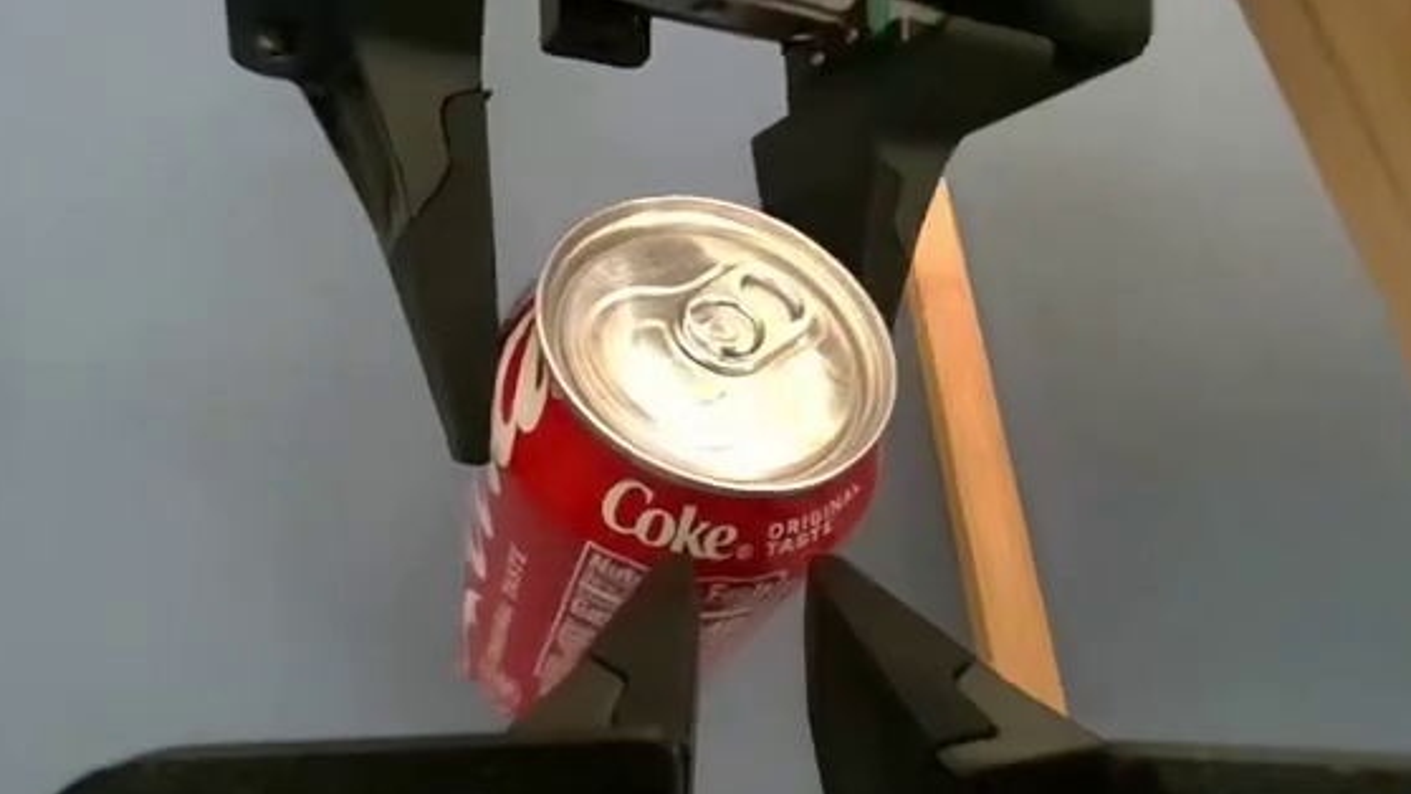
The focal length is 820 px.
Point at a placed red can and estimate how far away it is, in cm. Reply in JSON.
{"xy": [699, 388], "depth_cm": 10.0}
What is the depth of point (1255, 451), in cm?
27.3
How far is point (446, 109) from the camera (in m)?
0.104
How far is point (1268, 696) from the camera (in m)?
0.232
